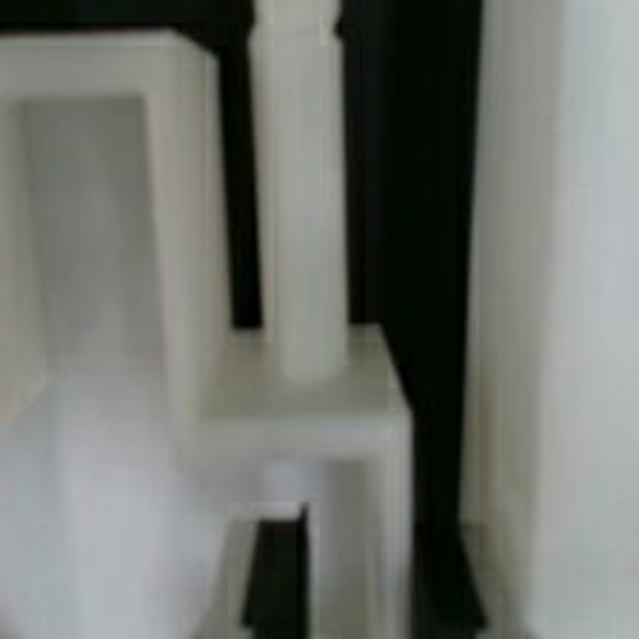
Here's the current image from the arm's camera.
> Point to a round post, then give the depth in cm.
x=295, y=158, 7.1cm
> What depth does the camera see the spot at pixel x=155, y=509 at? Reply in plain English.
The distance between the lens and the spot at pixel x=155, y=509 is 9.5cm.
> How far is the spot at pixel x=332, y=540 from me, looking through this camera? Reply in plain English.
The distance from the camera to the spot at pixel x=332, y=540 is 9.8cm.
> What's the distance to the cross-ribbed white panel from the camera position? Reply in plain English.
There isn't a cross-ribbed white panel in this view.
